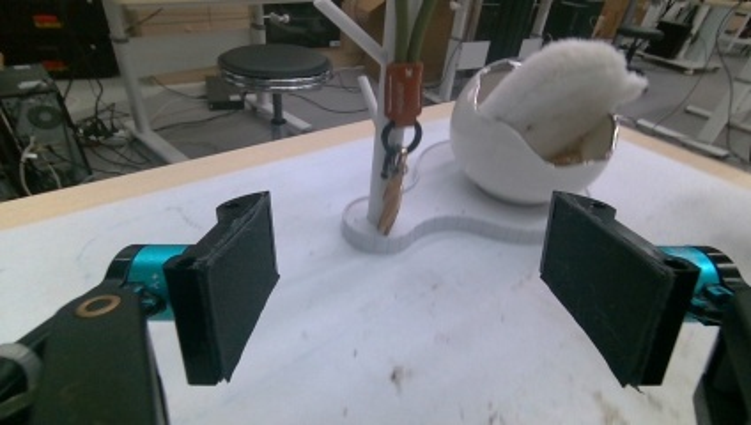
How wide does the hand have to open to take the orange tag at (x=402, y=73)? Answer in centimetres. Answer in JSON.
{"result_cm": 2.2}
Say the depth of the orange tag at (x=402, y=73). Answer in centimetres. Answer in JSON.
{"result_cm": 22.9}
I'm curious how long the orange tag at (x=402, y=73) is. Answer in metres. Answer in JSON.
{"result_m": 0.036}
